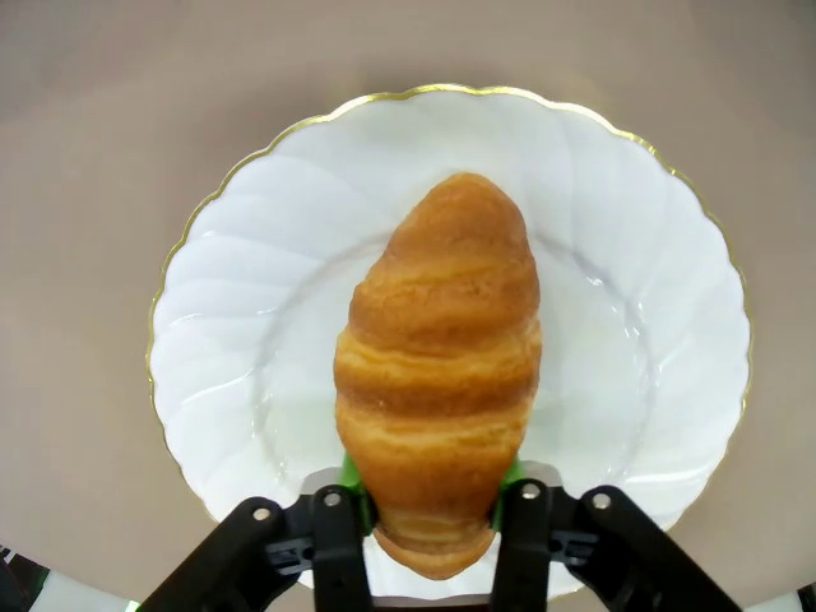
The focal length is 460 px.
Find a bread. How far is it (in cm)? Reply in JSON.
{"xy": [440, 370], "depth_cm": 10.7}
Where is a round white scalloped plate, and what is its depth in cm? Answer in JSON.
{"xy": [638, 332], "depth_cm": 13.6}
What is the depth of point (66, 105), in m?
0.125
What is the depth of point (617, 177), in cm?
11.5
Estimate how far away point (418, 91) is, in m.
0.110
